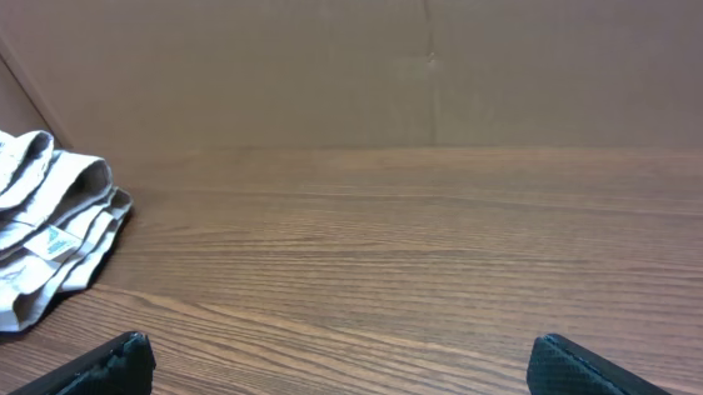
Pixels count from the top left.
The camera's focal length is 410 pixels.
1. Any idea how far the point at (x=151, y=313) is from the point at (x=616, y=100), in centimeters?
59.4 centimeters
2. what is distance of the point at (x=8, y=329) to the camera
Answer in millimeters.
367 millimeters
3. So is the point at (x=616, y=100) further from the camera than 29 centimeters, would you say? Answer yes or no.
yes
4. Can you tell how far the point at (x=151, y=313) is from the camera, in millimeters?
383 millimeters
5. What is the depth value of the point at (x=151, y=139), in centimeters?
81.1 centimeters
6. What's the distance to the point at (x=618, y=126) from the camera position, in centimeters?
53.7 centimeters
